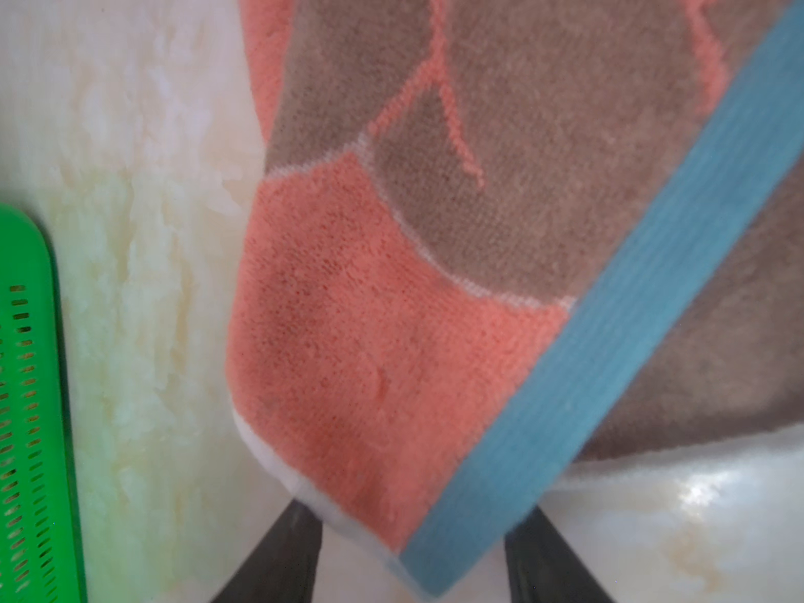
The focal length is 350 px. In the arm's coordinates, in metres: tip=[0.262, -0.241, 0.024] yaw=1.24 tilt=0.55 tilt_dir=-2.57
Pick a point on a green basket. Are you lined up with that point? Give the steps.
Green basket: at (6, 565)
Going straight down, the gripper lands at: (433, 467)
Offset right in the image: about -0.250 m
Offset up in the image: about -0.102 m
Image right, in the arm's axes = (cos(yaw), sin(yaw)) = (cos(1.24), sin(1.24)) = (0.325, 0.946)
Image up, in the arm's axes = (-sin(yaw), cos(yaw)) = (-0.946, 0.325)
Move = offset right * image right + offset up * image up = -0.250 * (0.325, 0.946) + (-0.102) * (-0.946, 0.325) = (0.015, -0.270) m
Goal = tip + move = (0.262, -0.241) + (0.015, -0.270) = (0.277, -0.511) m
Distance to move = sqrt(0.015^2 + (-0.270)^2) = 0.270 m
Lined up (within 0.02 m)? 0.270 >= 0.02, so no
